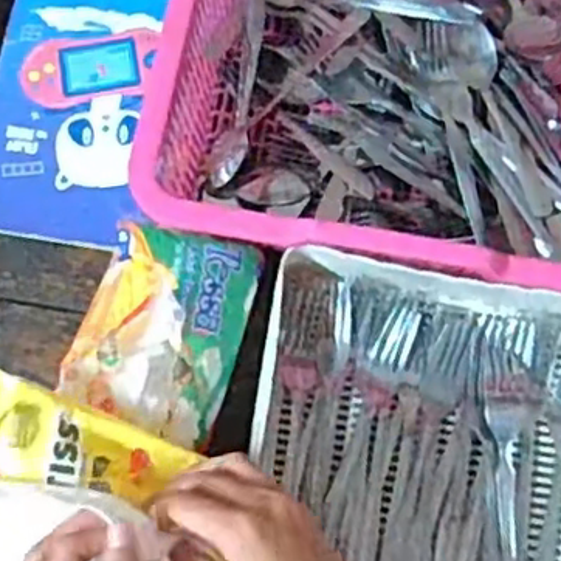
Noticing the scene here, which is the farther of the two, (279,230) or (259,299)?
(259,299)

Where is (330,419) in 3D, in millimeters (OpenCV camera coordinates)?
(31, 86, 579)

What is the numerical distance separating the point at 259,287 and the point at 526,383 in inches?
7.06

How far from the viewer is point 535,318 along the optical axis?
59.3 centimetres

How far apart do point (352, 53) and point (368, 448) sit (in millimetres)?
267

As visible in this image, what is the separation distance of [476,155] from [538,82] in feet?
0.267

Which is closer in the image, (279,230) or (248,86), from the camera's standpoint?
(279,230)

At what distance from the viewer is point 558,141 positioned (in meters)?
0.614

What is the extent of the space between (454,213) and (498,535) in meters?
0.204

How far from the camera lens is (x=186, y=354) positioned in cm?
54.1

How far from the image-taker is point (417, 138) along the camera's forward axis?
0.619 meters

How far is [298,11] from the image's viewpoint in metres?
0.651

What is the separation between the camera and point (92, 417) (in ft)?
1.635

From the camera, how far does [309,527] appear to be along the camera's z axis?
44.1cm

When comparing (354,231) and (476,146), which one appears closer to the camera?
(354,231)

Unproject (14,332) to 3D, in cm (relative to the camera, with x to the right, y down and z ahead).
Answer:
(-17.3, 3.3, 59.3)

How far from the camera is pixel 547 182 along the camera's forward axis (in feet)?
1.940

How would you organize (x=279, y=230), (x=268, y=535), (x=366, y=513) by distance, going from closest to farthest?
1. (x=268, y=535)
2. (x=279, y=230)
3. (x=366, y=513)

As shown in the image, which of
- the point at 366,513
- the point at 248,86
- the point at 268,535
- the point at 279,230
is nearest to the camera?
the point at 268,535

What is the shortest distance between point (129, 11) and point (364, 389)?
315 millimetres

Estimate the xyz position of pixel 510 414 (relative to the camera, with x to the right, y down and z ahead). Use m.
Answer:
(0.143, 0.083, 0.581)

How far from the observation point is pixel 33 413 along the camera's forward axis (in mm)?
481

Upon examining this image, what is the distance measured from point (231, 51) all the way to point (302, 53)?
0.054m
